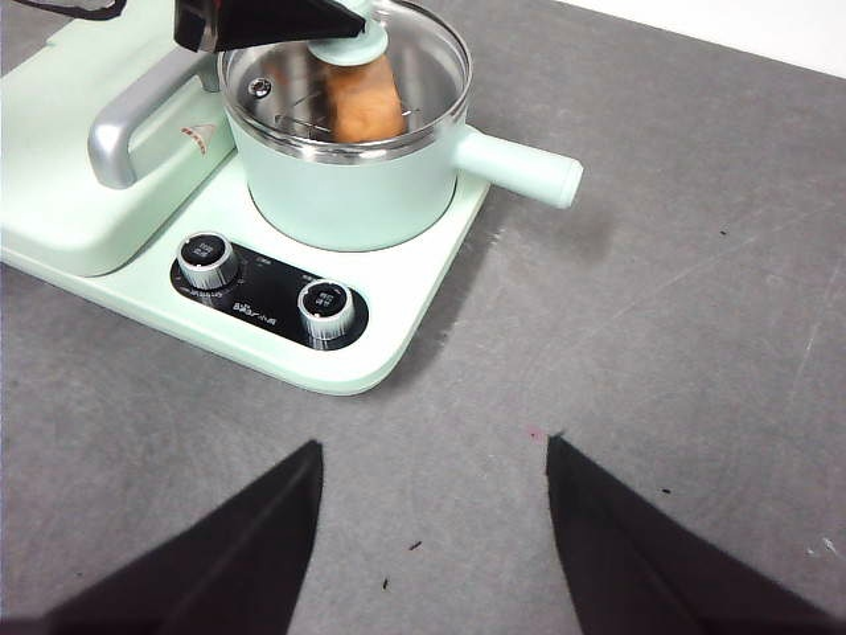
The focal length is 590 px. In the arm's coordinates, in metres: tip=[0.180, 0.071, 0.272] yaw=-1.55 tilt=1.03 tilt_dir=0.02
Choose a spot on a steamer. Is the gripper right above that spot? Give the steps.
Steamer: pixel (346, 177)
Where the gripper would land: below the picture
Error right in the picture ≈ -0.051 m
Error up in the picture ≈ 0.223 m
Picture right, in the arm's axes = (cos(yaw), sin(yaw)) = (cos(-1.55), sin(-1.55)) = (0.021, -1.000)
Picture up, in the arm's axes = (-sin(yaw), cos(yaw)) = (1.000, 0.021)
Move = error right × picture right + error up × picture up = -0.051 × (0.021, -1.000) + 0.223 × (1.000, 0.021) = (0.222, 0.056) m
Target = tip + move = (0.180, 0.071) + (0.222, 0.056) = (0.402, 0.127) m
Length of the move = √(0.222² + 0.056²) = 0.229 m
Lined up (within 0.02 m)? 0.229 ≥ 0.02, so no
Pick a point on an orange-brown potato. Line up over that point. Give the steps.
Orange-brown potato: pixel (364, 103)
Where the gripper would land: below the picture
Error right in the picture ≈ -0.045 m
Error up in the picture ≈ 0.278 m
Picture right, in the arm's axes = (cos(yaw), sin(yaw)) = (cos(-1.55), sin(-1.55)) = (0.021, -1.000)
Picture up, in the arm's axes = (-sin(yaw), cos(yaw)) = (1.000, 0.021)
Move = error right × picture right + error up × picture up = -0.045 × (0.021, -1.000) + 0.278 × (1.000, 0.021) = (0.277, 0.051) m
Target = tip + move = (0.180, 0.071) + (0.277, 0.051) = (0.457, 0.122) m
Length of the move = √(0.277² + 0.051²) = 0.282 m
Already lined up (within 0.02 m)? 0.282 ≥ 0.02, so no
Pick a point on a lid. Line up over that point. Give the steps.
Lid: pixel (413, 53)
Where the gripper would land: below the picture
Error right in the picture ≈ -0.016 m
Error up in the picture ≈ 0.329 m
Picture right, in the arm's axes = (cos(yaw), sin(yaw)) = (cos(-1.55), sin(-1.55)) = (0.021, -1.000)
Picture up, in the arm's axes = (-sin(yaw), cos(yaw)) = (1.000, 0.021)
Move = error right × picture right + error up × picture up = -0.016 × (0.021, -1.000) + 0.329 × (1.000, 0.021) = (0.329, 0.023) m
Target = tip + move = (0.180, 0.071) + (0.329, 0.023) = (0.509, 0.094) m
Length of the move = √(0.329² + 0.023²) = 0.330 m
Already lined up (within 0.02 m)? 0.330 ≥ 0.02, so no
